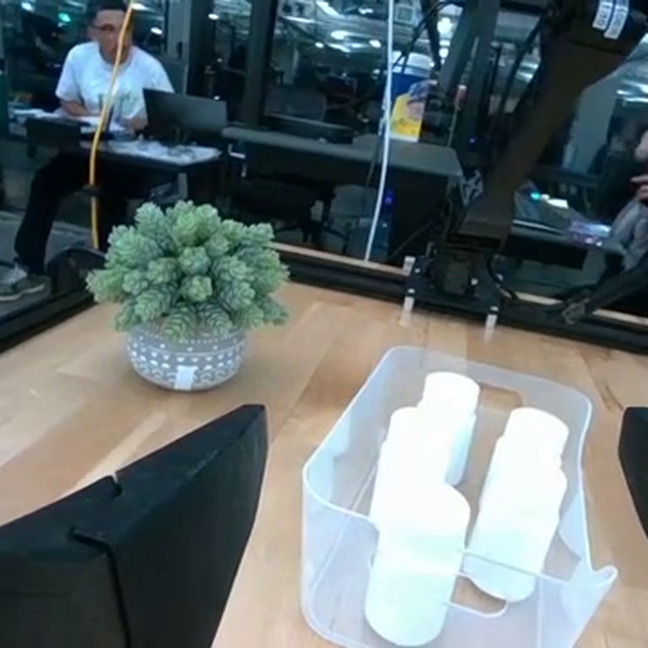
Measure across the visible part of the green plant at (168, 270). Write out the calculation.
Physical size ~ 14.3 cm
Edge pixels: (94, 270), (287, 270)
Apparent size = 287 - 94 = 193 px
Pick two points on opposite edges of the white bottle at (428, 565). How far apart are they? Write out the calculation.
Physical size ~ 3.8 cm
Edge pixels: (375, 554), (458, 572)
Apparent size = sqrt((458 - 375)**2 + (572 - 554)**2) = 85 px
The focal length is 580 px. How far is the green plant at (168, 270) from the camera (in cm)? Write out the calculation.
Depth = focal length * physical size / apparent size = 580 * 14.3 / 193 = 43.0 cm
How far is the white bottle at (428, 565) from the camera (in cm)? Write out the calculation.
Depth = focal length * physical size / apparent size = 580 * 3.8 / 85 = 25.9 cm
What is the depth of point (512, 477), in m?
0.307
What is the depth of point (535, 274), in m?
1.145
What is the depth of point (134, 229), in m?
0.433
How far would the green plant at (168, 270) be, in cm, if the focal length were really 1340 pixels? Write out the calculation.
Depth = focal length * physical size / apparent size = 1340 * 14.3 / 193 = 99.3 cm
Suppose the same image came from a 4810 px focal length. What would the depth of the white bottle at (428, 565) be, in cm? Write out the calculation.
Depth = focal length * physical size / apparent size = 4810 * 3.8 / 85 = 215.0 cm
